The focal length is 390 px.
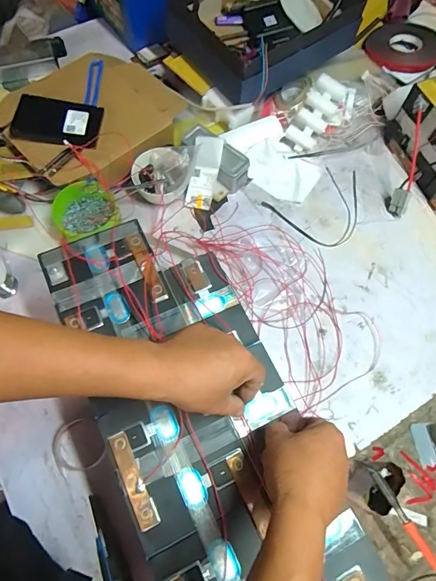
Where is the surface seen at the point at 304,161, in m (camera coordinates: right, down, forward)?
(0.193, -0.287, 0.863)

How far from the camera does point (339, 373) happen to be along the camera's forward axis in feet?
2.27

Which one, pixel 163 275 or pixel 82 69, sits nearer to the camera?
pixel 163 275

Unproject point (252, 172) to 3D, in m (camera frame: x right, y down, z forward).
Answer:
(0.074, -0.254, 0.833)

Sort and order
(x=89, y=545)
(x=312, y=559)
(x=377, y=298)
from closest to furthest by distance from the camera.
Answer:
1. (x=312, y=559)
2. (x=89, y=545)
3. (x=377, y=298)

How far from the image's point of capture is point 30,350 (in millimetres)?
319

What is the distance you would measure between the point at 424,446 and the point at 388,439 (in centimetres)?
12.7

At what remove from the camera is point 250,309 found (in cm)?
72.6

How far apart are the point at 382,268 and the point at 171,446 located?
55.3 cm

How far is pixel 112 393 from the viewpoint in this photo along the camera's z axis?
347mm

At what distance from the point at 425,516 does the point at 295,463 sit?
1.22m

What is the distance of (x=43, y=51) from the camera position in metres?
0.93

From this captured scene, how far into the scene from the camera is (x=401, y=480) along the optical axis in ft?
3.71

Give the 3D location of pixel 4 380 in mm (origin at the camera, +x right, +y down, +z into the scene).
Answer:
(-173, 74, 312)

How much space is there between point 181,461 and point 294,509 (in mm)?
174

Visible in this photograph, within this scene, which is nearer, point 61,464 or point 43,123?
point 61,464

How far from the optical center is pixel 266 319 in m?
0.73

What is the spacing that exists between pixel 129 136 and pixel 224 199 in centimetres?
23.4

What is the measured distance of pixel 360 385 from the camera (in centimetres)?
68.7

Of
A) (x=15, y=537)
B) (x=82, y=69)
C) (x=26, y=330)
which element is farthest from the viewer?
(x=82, y=69)

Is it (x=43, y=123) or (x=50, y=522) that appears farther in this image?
(x=43, y=123)

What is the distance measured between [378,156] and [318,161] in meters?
0.14

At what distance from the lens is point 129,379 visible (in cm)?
35.0
